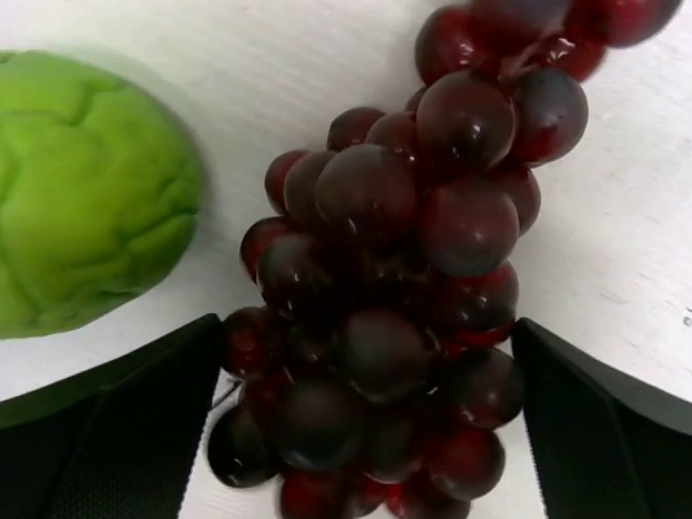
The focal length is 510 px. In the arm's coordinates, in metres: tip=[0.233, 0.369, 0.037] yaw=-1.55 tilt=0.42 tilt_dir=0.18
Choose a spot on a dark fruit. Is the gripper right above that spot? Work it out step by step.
Dark fruit: at (463, 458)
Where the gripper would land: (367, 325)
Offset right in the picture ≈ 0.026 m
Offset up in the picture ≈ -0.006 m
Picture right, in the arm's axes = (cos(yaw), sin(yaw)) = (cos(-1.55), sin(-1.55)) = (0.021, -1.000)
Picture up, in the arm's axes = (-sin(yaw), cos(yaw)) = (1.000, 0.021)
Move = offset right * picture right + offset up * picture up = 0.026 * (0.021, -1.000) + (-0.006) * (1.000, 0.021) = (-0.005, -0.026) m
Goal = tip + move = (0.233, 0.369) + (-0.005, -0.026) = (0.228, 0.343) m
Length of the move = sqrt((-0.005)^2 + (-0.026)^2) = 0.026 m
Lined up (within 0.02 m)? 0.026 >= 0.02, so no
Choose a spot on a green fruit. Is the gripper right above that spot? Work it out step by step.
Green fruit: at (87, 177)
Where the gripper would land: (367, 325)
Offset right in the picture ≈ -0.057 m
Offset up in the picture ≈ 0.051 m
Picture right, in the arm's axes = (cos(yaw), sin(yaw)) = (cos(-1.55), sin(-1.55)) = (0.021, -1.000)
Picture up, in the arm's axes = (-sin(yaw), cos(yaw)) = (1.000, 0.021)
Move = offset right * picture right + offset up * picture up = -0.057 * (0.021, -1.000) + 0.051 * (1.000, 0.021) = (0.050, 0.058) m
Goal = tip + move = (0.233, 0.369) + (0.050, 0.058) = (0.283, 0.427) m
Length of the move = sqrt(0.050^2 + 0.058^2) = 0.077 m
Lined up (within 0.02 m)? 0.077 >= 0.02, so no
